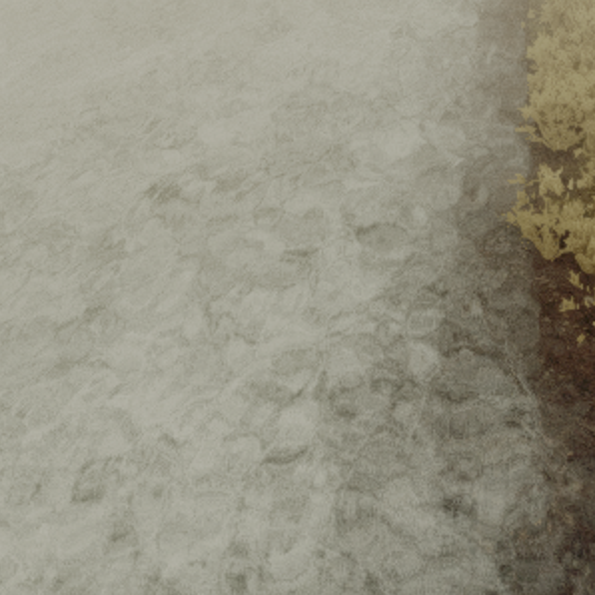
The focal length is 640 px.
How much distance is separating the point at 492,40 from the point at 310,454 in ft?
17.0

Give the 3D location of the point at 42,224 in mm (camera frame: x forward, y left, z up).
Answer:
(6266, 2406, 708)

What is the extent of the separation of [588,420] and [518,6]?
18.4ft

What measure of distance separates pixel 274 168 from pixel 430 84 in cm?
194

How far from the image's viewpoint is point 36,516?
410 cm

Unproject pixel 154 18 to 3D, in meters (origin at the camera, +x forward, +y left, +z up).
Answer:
(9.42, 2.07, 4.12)

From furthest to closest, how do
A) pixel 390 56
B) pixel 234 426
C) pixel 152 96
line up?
pixel 152 96
pixel 390 56
pixel 234 426

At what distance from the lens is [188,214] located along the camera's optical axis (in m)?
5.87

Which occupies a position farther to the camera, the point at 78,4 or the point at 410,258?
the point at 78,4

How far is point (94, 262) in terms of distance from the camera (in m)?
5.68

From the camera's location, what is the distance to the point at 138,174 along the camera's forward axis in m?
6.51

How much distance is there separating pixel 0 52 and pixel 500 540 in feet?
31.8

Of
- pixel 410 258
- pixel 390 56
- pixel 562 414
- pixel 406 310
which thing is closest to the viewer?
pixel 562 414

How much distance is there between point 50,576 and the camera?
12.5 ft

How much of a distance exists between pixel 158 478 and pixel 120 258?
2.24m

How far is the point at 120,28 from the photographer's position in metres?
9.40

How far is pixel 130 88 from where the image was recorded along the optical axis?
792 centimetres

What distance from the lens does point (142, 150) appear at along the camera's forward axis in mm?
6824

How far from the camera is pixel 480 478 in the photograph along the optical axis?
3.51 meters

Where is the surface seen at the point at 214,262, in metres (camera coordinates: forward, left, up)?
(5.34, 0.67, 0.30)

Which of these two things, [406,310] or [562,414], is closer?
[562,414]

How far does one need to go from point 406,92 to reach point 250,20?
322cm
